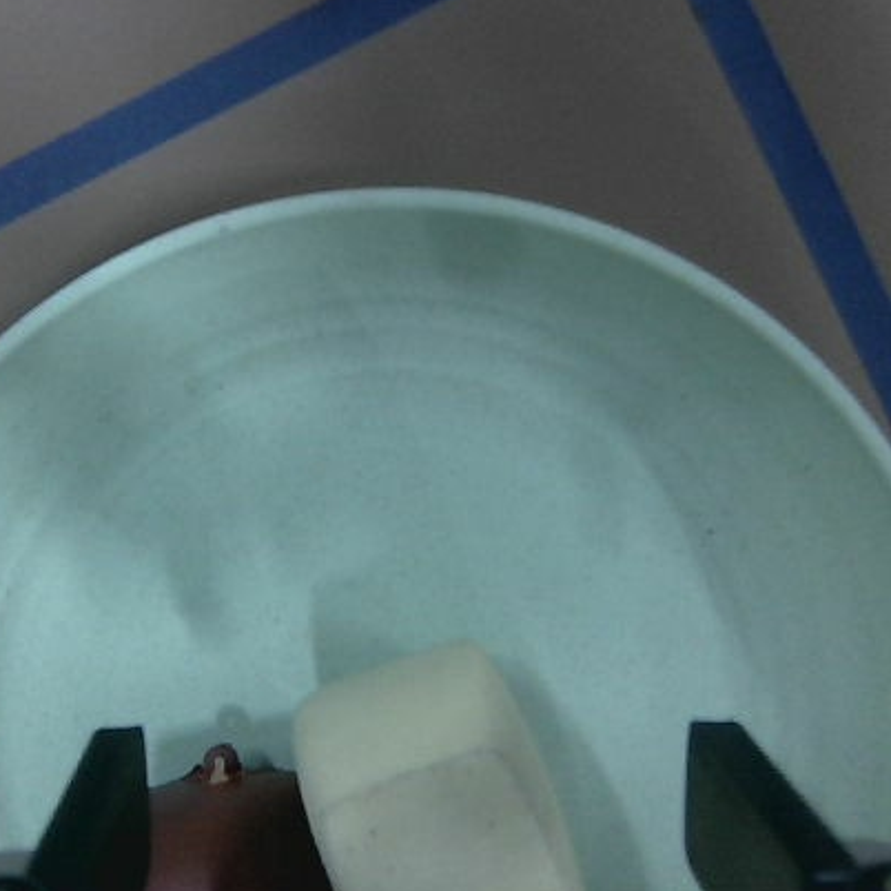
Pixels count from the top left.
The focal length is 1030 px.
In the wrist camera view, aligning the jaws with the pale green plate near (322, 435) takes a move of 1 in to the left and 2 in up.
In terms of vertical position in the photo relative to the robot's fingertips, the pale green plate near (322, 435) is further up.
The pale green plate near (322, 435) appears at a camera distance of 8 in.
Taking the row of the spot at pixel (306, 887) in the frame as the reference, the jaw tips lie above it.
